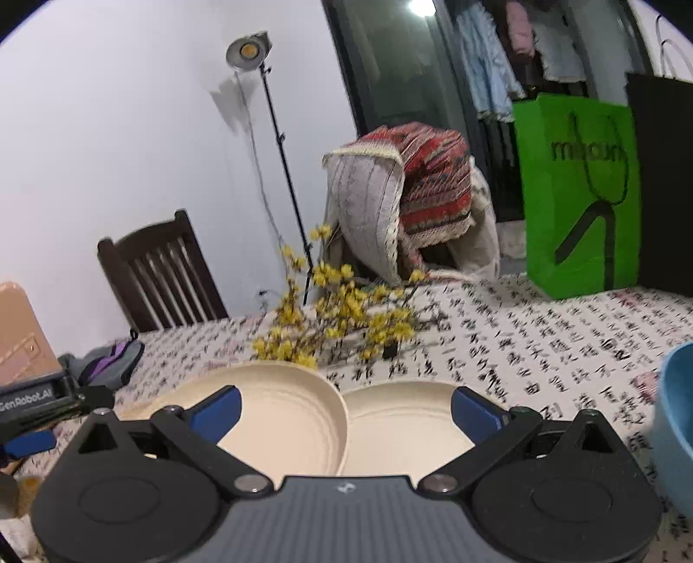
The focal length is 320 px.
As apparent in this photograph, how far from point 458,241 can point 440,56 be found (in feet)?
4.387

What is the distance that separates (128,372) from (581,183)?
2.389 feet

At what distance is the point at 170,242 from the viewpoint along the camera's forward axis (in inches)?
35.84

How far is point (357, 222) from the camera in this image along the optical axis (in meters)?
0.876

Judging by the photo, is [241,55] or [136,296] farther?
[241,55]

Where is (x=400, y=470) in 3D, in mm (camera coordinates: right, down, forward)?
(39, 118, 219)

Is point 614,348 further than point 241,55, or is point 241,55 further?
point 241,55

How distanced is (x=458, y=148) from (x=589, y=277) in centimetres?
68.3

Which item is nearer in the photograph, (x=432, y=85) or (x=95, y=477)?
(x=95, y=477)

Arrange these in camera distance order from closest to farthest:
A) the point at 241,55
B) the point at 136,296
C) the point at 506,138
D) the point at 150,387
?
the point at 150,387 < the point at 136,296 < the point at 241,55 < the point at 506,138

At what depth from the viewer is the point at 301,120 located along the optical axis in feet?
4.811

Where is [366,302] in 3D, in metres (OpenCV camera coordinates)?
(0.020, -0.011, 0.373)

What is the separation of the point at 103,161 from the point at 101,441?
962mm

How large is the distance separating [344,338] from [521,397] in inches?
9.22

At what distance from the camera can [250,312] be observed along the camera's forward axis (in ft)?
4.810

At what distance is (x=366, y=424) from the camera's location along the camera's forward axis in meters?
0.265

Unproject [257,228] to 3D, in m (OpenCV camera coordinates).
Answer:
(-0.494, -0.455, 1.663)

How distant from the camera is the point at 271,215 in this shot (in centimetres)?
167.3

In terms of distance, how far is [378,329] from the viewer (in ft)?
1.157

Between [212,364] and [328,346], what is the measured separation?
17.5 cm

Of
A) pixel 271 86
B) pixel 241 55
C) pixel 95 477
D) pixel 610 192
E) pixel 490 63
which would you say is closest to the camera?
pixel 95 477

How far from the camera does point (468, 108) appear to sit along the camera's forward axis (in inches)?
58.84

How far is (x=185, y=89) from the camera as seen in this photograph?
101.0 cm
